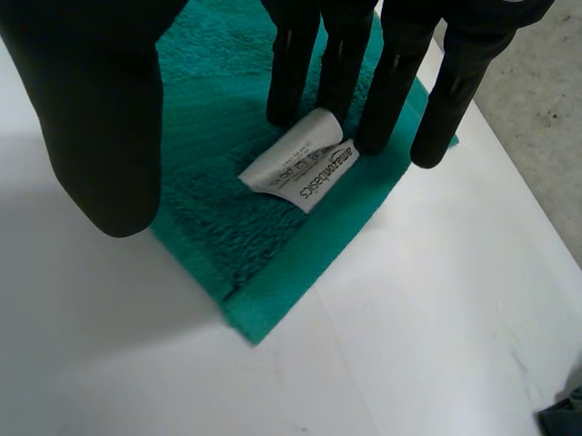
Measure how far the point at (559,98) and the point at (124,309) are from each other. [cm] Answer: 62.8
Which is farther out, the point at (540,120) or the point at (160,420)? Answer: point at (540,120)
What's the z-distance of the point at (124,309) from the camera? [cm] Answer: 10.2
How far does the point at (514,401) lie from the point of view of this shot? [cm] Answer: 20.7
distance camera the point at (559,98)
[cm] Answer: 50.9
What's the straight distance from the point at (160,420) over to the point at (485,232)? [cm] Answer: 29.9
